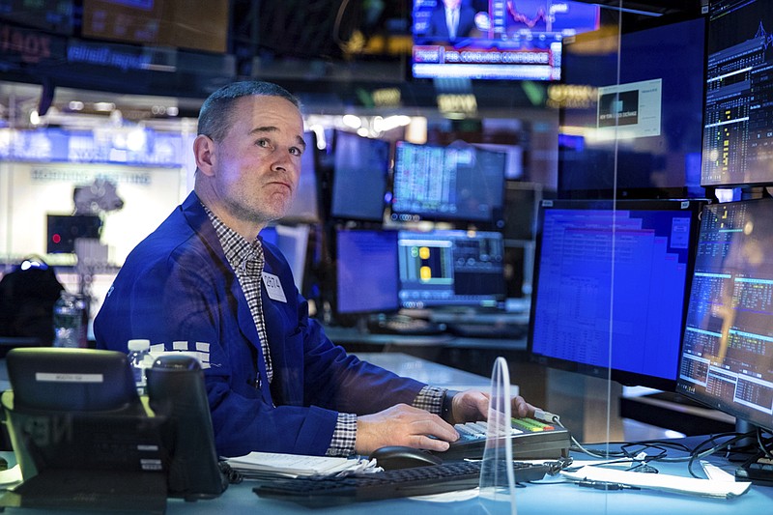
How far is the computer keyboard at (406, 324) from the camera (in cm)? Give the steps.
Opposite edges: (368, 324), (445, 327)
Physical size ~ 36.3 cm
Size in the image = sqrt((445 - 368)**2 + (327 - 324)**2) = 77 px
Focal length ~ 900 px
Depth = focal length * physical size / size in the image = 900 * 36.3 / 77 = 424.3 cm
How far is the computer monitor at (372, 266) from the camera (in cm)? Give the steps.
Opposite edges: (367, 230), (367, 313)
Physical size ~ 37.7 cm
Size in the image = 313 - 230 = 83 px
Depth = focal length * physical size / size in the image = 900 * 37.7 / 83 = 408.8 cm
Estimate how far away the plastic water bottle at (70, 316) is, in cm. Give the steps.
Opposite edges: (71, 293), (69, 347)
Physical size ~ 11.6 cm
Size in the image = sqrt((71 - 69)**2 + (347 - 293)**2) = 54 px
Depth = focal length * physical size / size in the image = 900 * 11.6 / 54 = 193.3 cm
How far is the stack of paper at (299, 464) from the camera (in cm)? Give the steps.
Opposite edges: (224, 461), (374, 467)
Physical size ~ 25.4 cm
Size in the image = sqrt((374 - 224)**2 + (467 - 461)**2) = 150 px
Depth = focal length * physical size / size in the image = 900 * 25.4 / 150 = 152.4 cm
